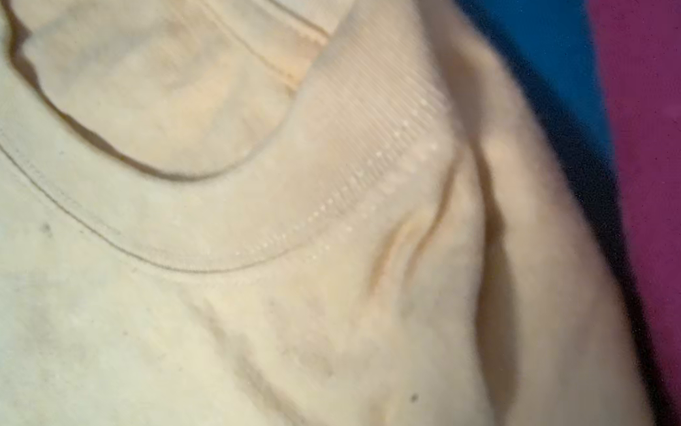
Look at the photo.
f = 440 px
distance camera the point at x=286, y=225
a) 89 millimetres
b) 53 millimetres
a
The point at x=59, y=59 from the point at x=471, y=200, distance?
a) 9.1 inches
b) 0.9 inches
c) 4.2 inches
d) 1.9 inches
c
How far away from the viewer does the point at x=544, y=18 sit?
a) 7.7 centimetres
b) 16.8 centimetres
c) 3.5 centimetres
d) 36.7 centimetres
a
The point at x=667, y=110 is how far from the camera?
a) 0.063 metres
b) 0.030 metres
a
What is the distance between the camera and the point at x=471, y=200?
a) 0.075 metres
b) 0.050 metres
a
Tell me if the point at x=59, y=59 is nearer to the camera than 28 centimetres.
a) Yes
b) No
a
